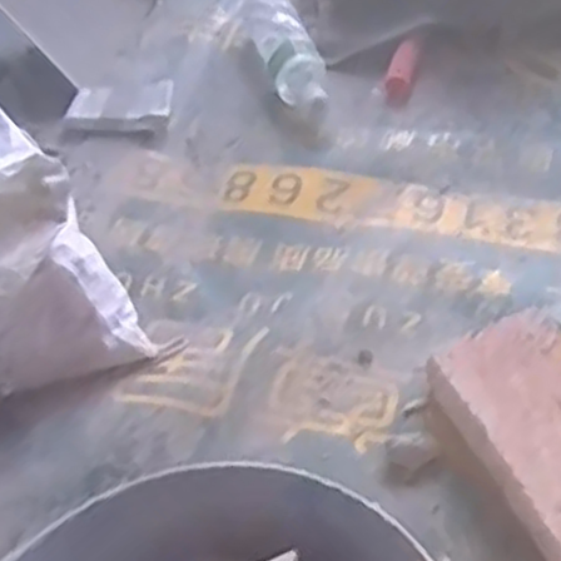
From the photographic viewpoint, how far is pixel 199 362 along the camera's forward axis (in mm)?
821

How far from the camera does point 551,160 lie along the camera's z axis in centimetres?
93.6

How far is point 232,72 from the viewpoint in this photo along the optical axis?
1.065 m

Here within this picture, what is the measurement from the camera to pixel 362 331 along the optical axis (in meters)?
0.826

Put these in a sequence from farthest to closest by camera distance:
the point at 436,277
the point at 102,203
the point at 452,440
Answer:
the point at 102,203
the point at 436,277
the point at 452,440

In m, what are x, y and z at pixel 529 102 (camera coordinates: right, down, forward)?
(0.261, -0.188, 0.985)

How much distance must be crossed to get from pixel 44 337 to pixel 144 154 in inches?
10.37

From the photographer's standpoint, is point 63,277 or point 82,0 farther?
point 82,0

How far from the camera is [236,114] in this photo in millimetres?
1013

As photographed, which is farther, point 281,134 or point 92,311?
point 281,134

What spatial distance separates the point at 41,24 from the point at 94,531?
771 millimetres

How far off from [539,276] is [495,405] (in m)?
0.186

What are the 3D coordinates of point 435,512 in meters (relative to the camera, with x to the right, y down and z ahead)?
(0.115, 0.172, 0.712)

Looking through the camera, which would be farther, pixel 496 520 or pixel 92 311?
pixel 92 311

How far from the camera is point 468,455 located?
0.735m

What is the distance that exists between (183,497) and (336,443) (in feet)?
0.969

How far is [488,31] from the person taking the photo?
39.72 inches

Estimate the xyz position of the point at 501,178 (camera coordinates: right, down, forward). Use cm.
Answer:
(21.8, -10.1, 92.8)

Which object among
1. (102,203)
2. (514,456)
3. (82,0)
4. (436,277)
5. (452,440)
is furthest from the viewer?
(82,0)

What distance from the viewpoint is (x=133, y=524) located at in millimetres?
471

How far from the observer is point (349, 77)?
1053mm

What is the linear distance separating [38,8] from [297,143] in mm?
351

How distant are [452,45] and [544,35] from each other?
0.100 meters
